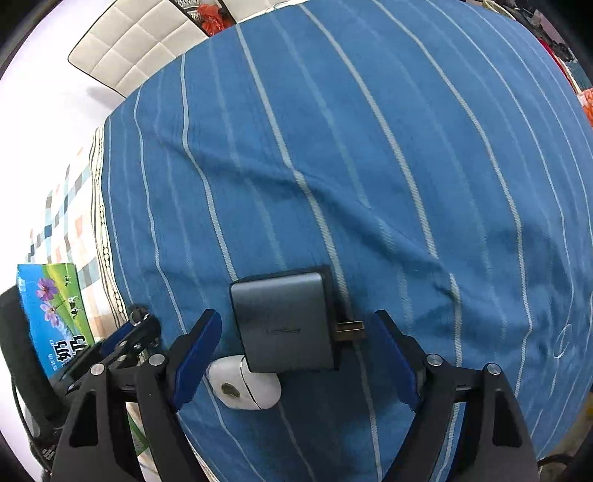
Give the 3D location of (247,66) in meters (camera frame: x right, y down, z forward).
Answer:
(-0.037, -0.148, 0.134)

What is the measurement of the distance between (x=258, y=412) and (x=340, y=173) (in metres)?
0.19

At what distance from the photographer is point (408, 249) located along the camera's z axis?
0.12 m

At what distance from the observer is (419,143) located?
11.1cm

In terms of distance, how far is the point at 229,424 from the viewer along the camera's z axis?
162 mm

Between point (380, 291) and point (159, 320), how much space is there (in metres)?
0.18

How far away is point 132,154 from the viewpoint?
16.8 cm

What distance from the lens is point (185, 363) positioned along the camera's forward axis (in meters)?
0.07

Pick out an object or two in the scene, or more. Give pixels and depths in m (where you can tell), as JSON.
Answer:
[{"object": "box", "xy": [52, 308]}, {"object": "grey charger", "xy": [282, 323], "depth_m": 0.116}, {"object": "white earbud case", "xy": [243, 386], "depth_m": 0.130}]

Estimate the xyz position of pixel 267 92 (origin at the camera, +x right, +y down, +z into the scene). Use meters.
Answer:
(-0.019, -0.114, 0.132)

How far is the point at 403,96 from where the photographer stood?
11.0 centimetres

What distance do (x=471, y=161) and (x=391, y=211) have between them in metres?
0.07

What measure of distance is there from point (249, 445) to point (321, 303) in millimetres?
180

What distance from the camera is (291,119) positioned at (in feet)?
0.43

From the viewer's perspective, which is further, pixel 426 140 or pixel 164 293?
pixel 164 293

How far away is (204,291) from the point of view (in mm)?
155

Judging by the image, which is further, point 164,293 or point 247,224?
point 164,293
